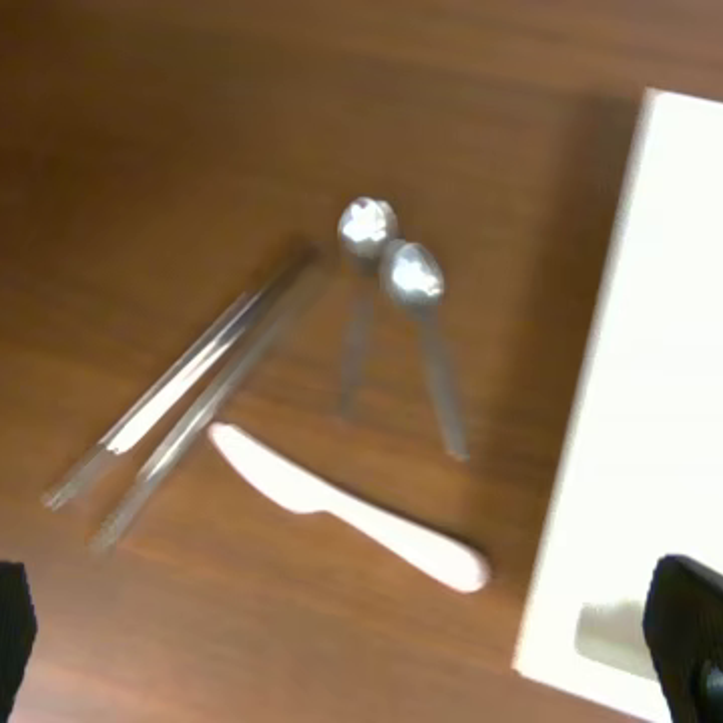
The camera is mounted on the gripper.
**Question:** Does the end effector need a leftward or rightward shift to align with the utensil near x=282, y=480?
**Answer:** left

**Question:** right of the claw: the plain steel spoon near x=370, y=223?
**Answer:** yes

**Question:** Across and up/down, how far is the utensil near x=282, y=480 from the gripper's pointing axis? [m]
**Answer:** 0.036 m to the left; 0.158 m down

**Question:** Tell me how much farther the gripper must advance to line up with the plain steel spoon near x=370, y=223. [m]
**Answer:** around 0.343 m

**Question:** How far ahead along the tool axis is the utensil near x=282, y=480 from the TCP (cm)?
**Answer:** around 24.3 cm

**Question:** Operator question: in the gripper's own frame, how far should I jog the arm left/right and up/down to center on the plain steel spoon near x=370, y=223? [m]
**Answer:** 0.017 m to the right; 0.031 m down

